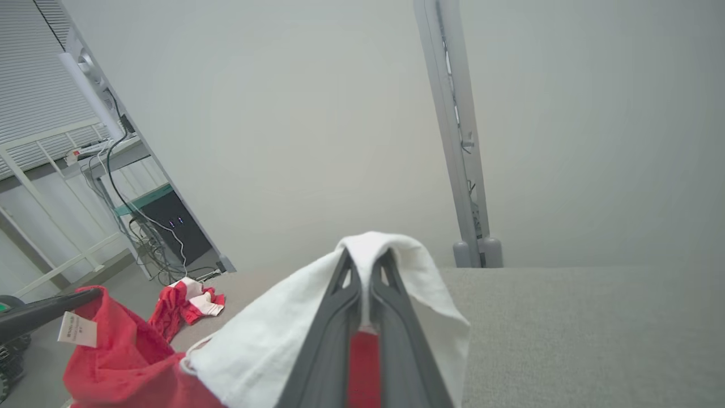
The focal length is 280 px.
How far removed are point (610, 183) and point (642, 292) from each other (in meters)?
0.29

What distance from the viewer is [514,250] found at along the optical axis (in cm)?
67.7

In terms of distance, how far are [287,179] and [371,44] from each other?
431 mm

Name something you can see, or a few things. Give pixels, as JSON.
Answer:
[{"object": "white cloth", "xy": [272, 340]}]

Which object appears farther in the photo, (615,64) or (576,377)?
(615,64)

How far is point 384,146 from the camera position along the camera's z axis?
659mm

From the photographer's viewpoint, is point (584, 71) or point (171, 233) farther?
point (171, 233)

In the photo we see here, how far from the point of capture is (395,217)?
2.440 feet

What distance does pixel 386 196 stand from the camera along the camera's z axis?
72.3cm

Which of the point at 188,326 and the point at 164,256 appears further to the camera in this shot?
the point at 164,256

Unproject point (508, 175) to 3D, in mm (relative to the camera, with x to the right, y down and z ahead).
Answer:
(311, -59, 596)

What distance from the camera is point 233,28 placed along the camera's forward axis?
651mm

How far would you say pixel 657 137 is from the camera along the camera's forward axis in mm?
463

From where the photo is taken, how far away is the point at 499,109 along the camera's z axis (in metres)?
0.54

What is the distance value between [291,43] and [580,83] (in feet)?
1.88

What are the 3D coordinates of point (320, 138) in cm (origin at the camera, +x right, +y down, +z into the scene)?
(-10.5, -16.4, 71.4)

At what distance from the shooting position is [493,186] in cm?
62.1

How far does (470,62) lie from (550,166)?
0.846 feet
